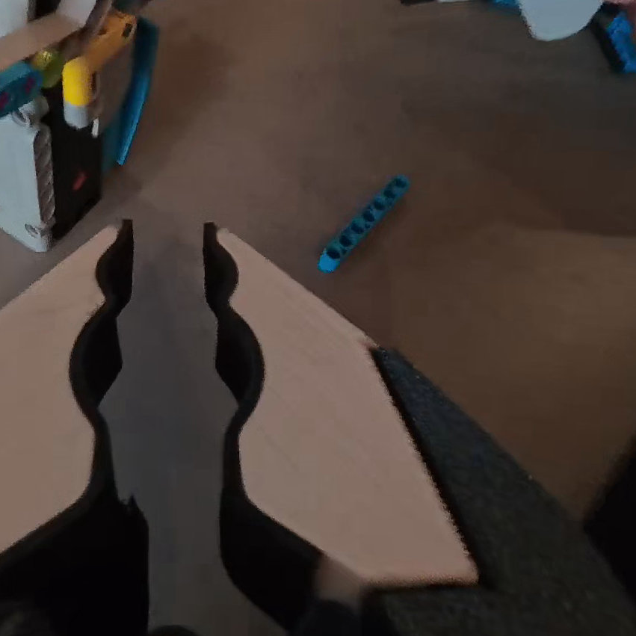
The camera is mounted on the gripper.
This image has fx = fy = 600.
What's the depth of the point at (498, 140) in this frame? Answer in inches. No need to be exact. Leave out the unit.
11
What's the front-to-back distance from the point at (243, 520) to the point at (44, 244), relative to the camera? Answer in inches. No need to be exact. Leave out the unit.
4
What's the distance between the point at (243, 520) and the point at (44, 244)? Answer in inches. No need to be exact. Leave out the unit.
6
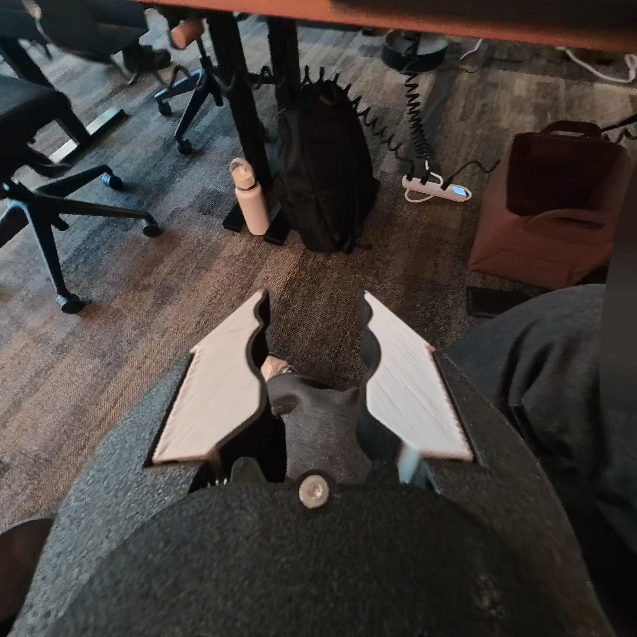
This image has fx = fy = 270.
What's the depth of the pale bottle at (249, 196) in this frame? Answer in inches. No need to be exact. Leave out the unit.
35
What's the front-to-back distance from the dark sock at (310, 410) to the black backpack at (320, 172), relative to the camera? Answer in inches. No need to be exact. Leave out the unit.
17
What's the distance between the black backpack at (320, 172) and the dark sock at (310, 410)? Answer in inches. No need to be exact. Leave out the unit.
28
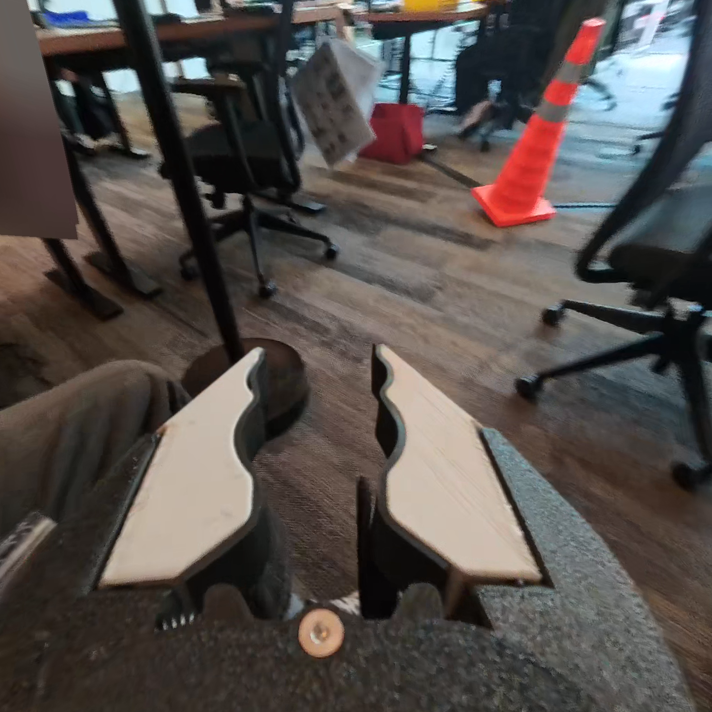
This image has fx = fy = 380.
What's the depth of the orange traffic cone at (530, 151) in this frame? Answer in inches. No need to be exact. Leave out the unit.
70
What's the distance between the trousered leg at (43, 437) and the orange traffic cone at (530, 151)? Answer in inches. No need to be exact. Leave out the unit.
79
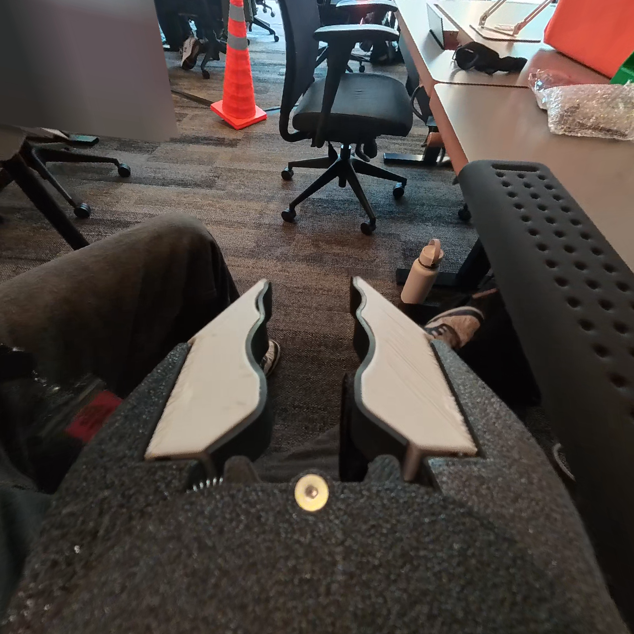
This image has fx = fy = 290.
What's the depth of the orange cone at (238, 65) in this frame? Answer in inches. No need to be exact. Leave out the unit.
68
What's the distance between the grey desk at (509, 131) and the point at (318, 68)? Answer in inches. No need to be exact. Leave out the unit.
128
